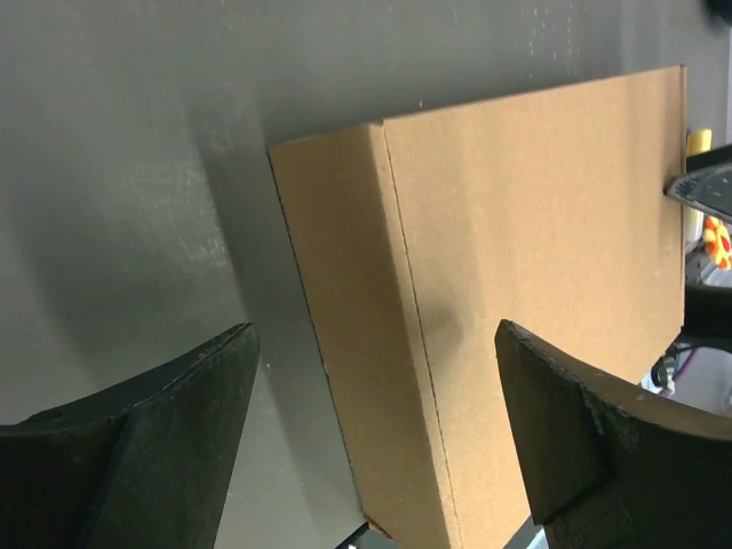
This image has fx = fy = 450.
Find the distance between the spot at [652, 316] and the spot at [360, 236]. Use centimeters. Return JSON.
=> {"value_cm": 23.6}
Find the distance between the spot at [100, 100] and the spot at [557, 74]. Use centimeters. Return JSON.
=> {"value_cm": 27.4}
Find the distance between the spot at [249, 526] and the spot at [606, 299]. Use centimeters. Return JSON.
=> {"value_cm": 20.3}
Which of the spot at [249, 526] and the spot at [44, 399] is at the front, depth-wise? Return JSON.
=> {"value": "spot at [44, 399]"}
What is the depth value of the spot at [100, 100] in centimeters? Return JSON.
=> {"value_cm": 13.2}
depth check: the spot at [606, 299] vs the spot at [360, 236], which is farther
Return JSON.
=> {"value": "spot at [606, 299]"}
